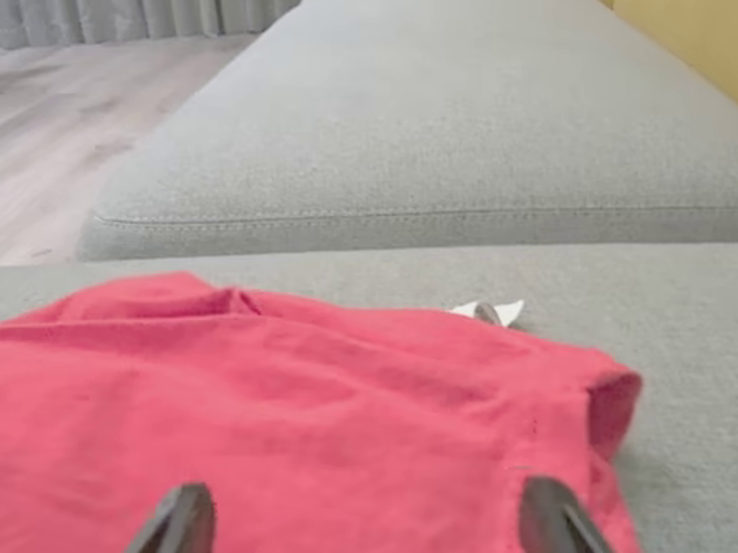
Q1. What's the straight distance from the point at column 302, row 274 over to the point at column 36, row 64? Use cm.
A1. around 322.4 cm

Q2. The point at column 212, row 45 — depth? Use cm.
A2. around 334.7 cm

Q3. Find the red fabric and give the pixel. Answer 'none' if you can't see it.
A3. column 61, row 445

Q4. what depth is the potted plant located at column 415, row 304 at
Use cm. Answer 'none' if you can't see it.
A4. none

